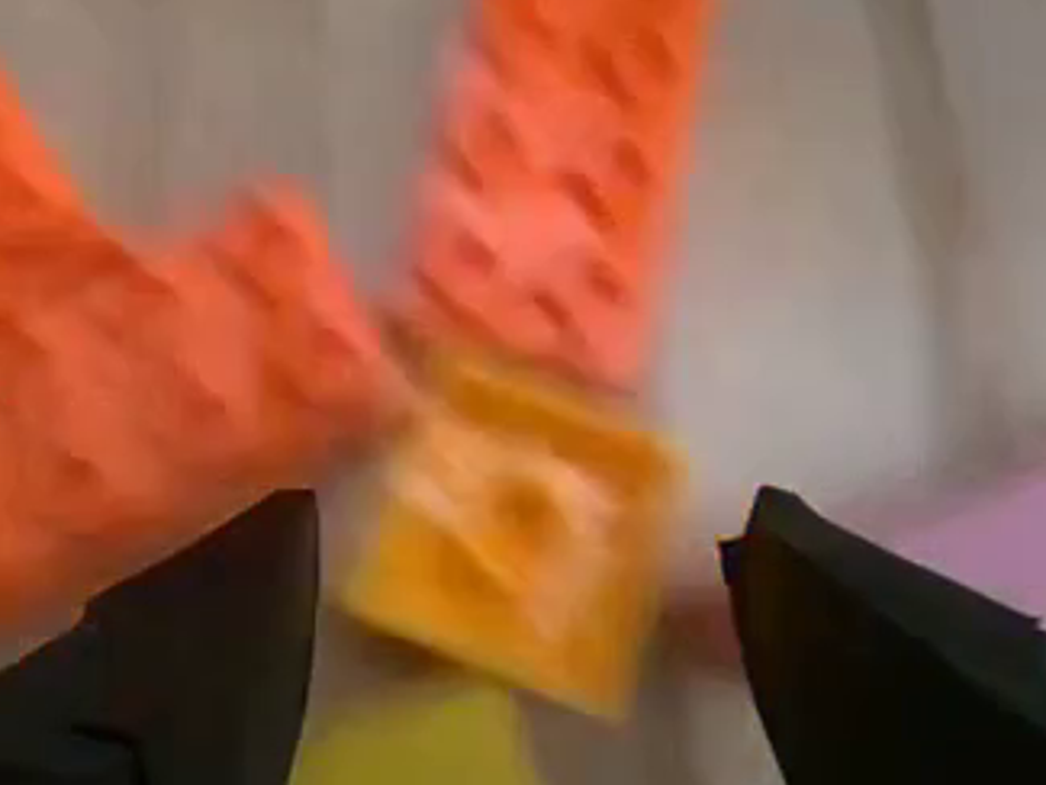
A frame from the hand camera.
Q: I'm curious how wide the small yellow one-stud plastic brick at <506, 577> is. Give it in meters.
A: 0.031m
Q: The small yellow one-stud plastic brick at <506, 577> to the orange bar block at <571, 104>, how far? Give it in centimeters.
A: 5.9cm
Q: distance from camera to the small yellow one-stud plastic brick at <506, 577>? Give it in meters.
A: 0.113m
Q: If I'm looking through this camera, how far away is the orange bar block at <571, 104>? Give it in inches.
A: 5.2in
